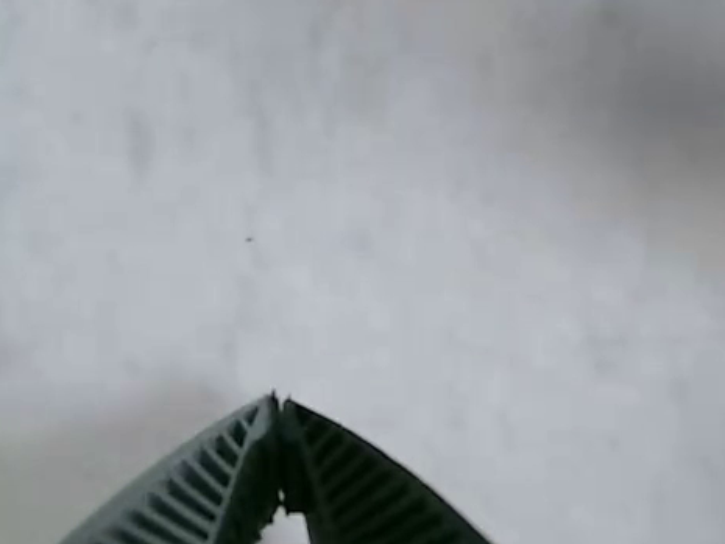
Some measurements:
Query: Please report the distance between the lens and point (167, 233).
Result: ~146 millimetres
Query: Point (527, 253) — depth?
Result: ~147 millimetres
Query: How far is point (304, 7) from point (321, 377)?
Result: ~79 millimetres
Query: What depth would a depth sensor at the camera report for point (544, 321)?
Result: ~146 millimetres
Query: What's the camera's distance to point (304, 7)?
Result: ~151 millimetres
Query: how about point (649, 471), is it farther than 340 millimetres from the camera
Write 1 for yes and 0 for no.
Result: 0
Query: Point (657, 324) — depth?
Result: ~147 millimetres
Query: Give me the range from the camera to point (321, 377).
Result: ~142 millimetres
